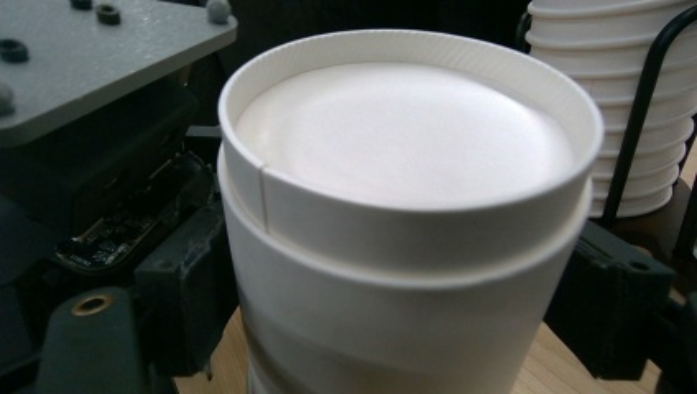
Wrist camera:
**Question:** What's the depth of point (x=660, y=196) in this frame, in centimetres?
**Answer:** 21.2 centimetres.

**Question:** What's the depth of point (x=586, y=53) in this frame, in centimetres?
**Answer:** 17.8 centimetres.

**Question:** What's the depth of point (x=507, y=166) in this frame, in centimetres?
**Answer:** 6.0 centimetres.

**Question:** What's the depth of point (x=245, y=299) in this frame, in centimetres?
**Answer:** 6.7 centimetres.

